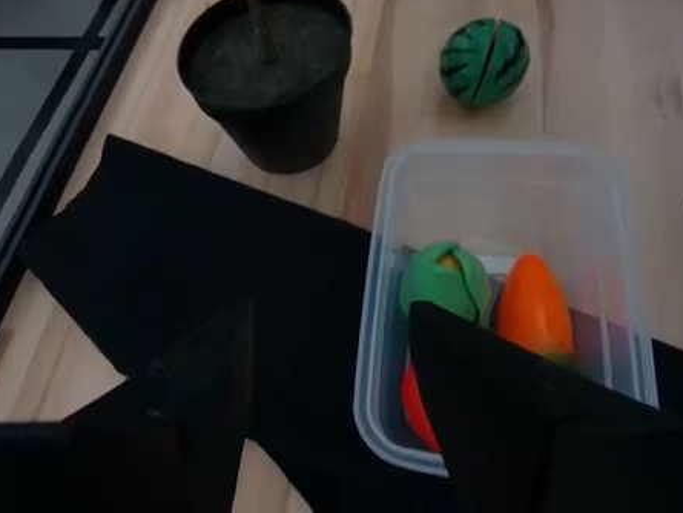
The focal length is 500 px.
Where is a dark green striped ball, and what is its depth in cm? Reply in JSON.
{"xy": [485, 59], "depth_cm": 35.9}
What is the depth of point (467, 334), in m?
0.086
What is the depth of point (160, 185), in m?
0.416
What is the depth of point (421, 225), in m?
0.339
